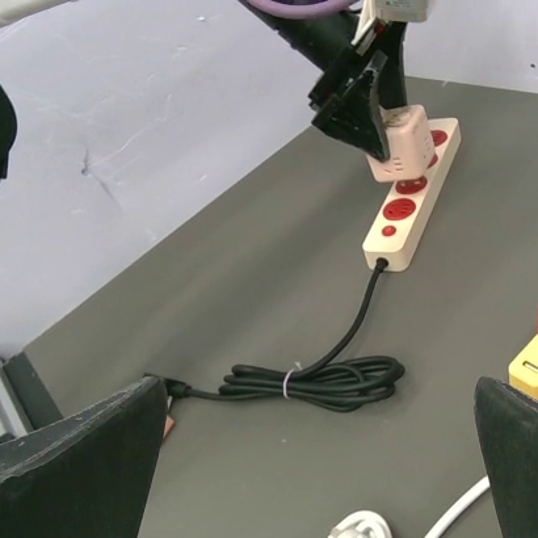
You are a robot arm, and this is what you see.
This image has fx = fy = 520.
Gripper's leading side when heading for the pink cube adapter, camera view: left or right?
right

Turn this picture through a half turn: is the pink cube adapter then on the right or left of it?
left

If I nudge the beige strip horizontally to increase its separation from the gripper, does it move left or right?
right

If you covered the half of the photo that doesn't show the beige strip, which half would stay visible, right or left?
right

